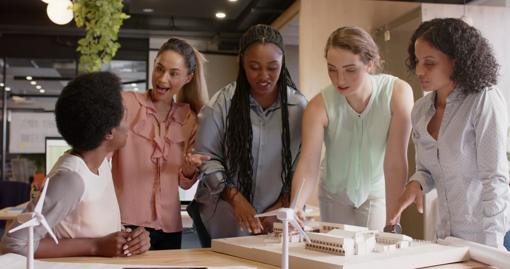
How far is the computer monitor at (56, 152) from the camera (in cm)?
405.1
